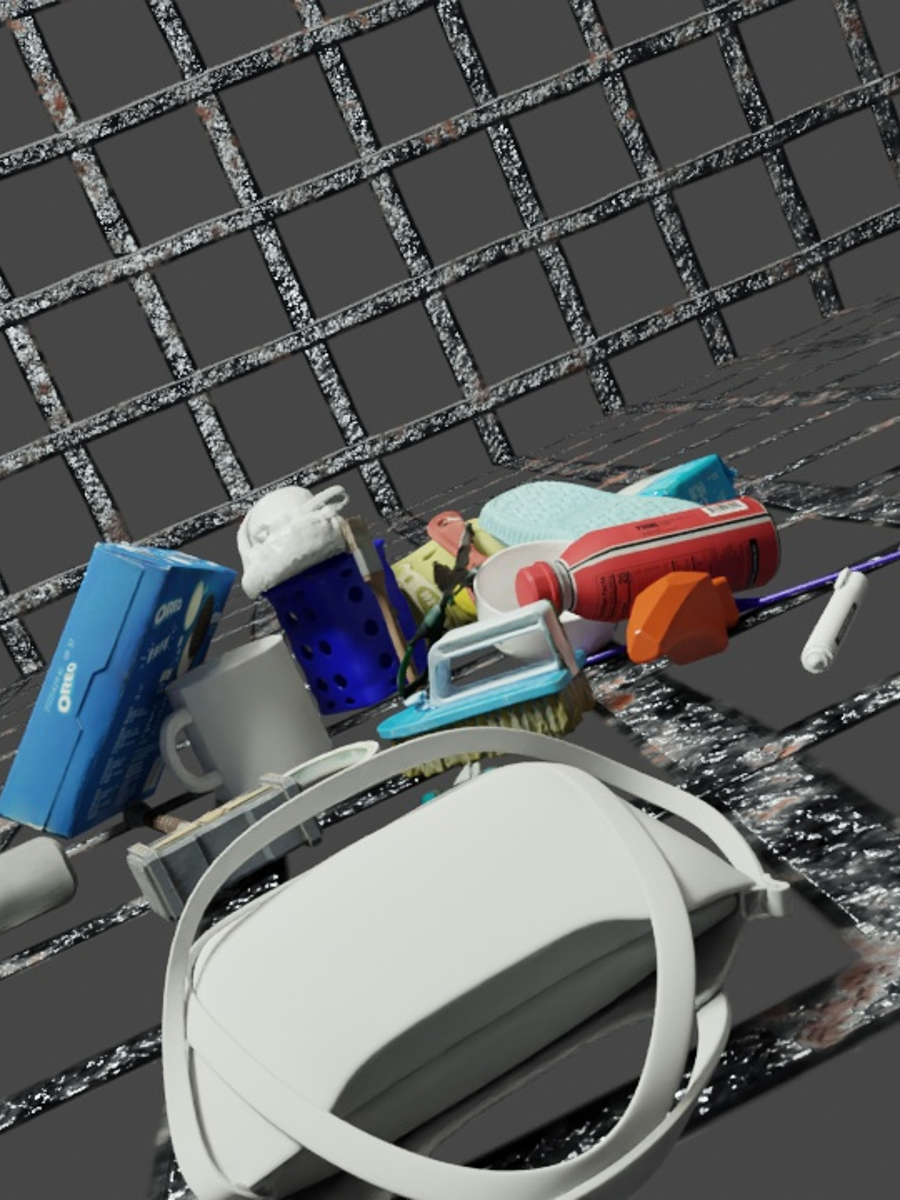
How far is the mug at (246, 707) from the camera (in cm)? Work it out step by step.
Edges: (163, 758), (307, 686)
True size ≈ 11.5 cm
Size in pixels = √((307 - 163)² + (758 - 686)²) = 161 px
Focal length ≈ 1530 px
Depth = focal length · true size / size in pixels = 1530 · 11.5 / 161 = 109.3 cm
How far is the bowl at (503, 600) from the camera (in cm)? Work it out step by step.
Edges: (475, 574), (613, 636)
True size ≈ 10.6 cm
Size in pixels = √((613 - 475)² + (636 - 574)²) = 151 px
Depth = focal length · true size / size in pixels = 1530 · 10.6 / 151 = 107.4 cm
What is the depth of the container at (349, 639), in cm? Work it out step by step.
Edges: (320, 562), (387, 700)
True size ≈ 12.4 cm
Size in pixels = √((387 - 320)² + (700 - 562)²) = 153 px
Depth = focal length · true size / size in pixels = 1530 · 12.4 / 153 = 124.0 cm
